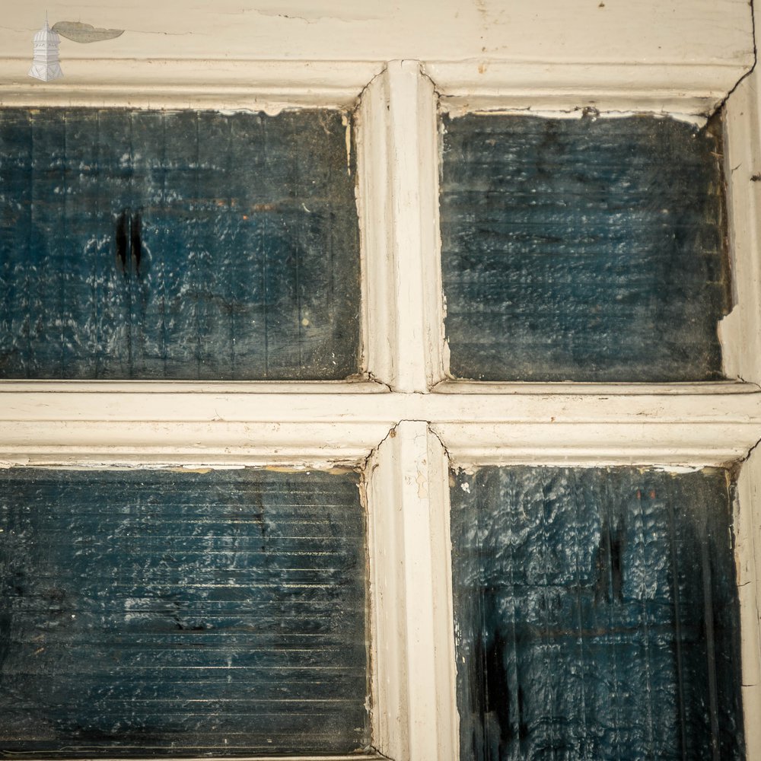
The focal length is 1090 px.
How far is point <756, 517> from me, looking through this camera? I'd estimate 66.5 centimeters.
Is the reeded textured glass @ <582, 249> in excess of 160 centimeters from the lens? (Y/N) N
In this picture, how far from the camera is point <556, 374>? I'd estimate 68.1 centimeters.
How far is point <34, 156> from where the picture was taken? Roughly 67.8 centimeters from the viewpoint.
